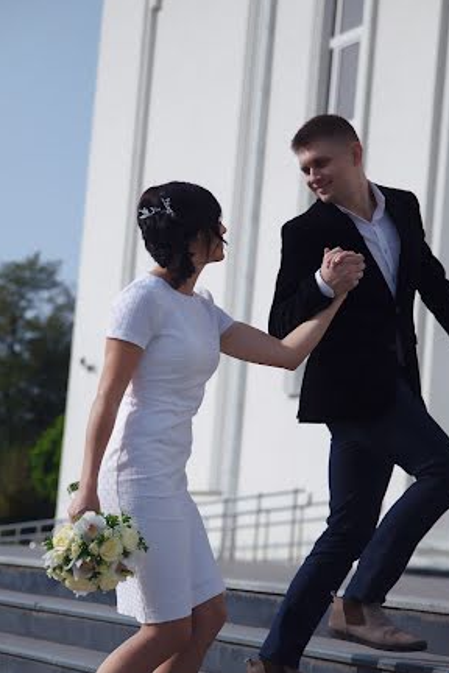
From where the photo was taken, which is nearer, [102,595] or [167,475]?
[167,475]

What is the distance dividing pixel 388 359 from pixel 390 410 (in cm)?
17

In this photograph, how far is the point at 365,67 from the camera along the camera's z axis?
1355 cm

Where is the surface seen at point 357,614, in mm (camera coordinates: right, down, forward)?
(466, 973, 4974)

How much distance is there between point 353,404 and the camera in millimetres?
4775

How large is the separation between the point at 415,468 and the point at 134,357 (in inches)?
46.7

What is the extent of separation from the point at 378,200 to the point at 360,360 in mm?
617

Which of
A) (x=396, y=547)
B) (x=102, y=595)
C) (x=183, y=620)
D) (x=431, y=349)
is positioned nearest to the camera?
(x=183, y=620)

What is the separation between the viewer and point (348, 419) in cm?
484

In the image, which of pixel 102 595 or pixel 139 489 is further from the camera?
pixel 102 595

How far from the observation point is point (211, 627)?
13.6 ft

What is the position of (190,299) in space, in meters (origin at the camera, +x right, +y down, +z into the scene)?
(-0.10, -0.11, 4.23)

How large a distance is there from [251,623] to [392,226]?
7.32 feet

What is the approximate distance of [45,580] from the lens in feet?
27.5

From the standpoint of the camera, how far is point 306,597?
15.4 feet

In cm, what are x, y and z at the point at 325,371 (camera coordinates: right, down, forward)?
(34, 12, 484)

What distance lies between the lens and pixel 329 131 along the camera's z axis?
4.75 meters

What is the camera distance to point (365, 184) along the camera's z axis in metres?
4.96

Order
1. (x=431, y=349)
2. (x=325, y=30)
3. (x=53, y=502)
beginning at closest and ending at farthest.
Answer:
(x=431, y=349), (x=325, y=30), (x=53, y=502)

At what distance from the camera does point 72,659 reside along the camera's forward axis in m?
6.46

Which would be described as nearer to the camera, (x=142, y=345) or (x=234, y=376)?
(x=142, y=345)

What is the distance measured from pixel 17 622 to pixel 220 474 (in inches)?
302

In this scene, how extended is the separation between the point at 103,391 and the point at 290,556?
10010 millimetres
